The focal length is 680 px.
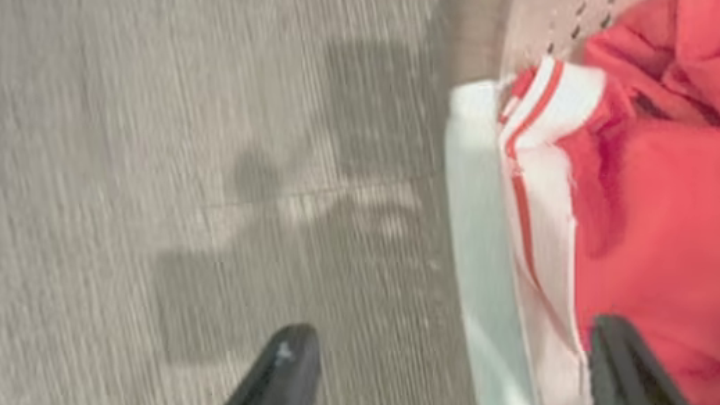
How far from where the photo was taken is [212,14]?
294 mm

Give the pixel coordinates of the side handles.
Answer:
(507, 384)

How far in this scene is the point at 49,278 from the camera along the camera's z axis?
0.985ft

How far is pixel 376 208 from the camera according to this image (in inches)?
11.26

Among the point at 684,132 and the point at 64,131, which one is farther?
the point at 64,131

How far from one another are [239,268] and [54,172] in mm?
83

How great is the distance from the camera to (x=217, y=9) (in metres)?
0.294

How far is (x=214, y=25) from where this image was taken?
0.294 metres

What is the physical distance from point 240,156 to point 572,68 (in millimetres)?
140

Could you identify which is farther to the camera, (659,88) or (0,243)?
(0,243)

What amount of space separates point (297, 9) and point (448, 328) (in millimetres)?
145

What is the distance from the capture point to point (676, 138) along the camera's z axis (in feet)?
0.693

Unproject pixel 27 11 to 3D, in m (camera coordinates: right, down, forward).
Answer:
(-0.132, -0.076, 0.302)

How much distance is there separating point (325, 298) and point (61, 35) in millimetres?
150

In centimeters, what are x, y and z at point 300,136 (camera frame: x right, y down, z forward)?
(-2.4, -2.7, 28.9)

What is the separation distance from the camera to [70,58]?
300mm

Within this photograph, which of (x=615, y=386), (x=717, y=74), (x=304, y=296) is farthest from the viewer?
(x=304, y=296)

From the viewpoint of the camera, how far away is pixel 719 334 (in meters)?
0.204
